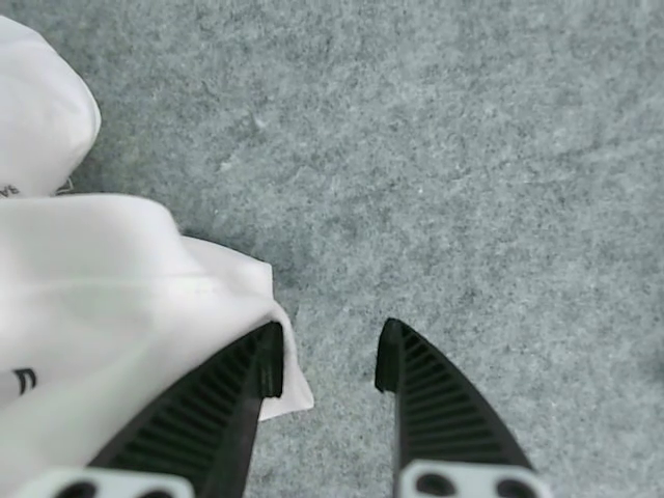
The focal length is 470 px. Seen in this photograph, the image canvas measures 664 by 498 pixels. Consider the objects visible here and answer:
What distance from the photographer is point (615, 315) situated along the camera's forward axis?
16.5 centimetres

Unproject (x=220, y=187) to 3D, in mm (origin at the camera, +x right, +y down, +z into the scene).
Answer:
(-43, -23, 170)

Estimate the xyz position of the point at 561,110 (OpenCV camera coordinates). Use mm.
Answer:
(77, -48, 164)

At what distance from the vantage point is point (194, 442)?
0.085 meters

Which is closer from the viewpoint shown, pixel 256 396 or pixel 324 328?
pixel 256 396

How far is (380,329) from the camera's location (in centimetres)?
16.9

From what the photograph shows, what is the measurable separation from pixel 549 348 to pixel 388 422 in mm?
63

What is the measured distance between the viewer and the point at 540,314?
0.166 m

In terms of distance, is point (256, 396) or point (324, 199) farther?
point (324, 199)

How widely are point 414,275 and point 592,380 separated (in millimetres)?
73

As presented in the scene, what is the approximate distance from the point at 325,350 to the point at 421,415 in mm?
82

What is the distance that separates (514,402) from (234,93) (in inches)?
5.87

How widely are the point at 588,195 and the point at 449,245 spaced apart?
51 millimetres

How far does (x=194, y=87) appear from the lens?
170mm

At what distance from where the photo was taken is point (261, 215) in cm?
17.0

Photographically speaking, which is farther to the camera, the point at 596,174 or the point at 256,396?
the point at 596,174

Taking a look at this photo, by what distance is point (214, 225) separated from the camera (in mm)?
171

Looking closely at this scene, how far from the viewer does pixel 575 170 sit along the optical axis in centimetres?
16.4

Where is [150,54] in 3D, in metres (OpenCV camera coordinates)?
(-0.069, -0.071, 0.171)

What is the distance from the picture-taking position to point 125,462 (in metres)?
0.078

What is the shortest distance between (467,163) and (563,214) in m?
0.038
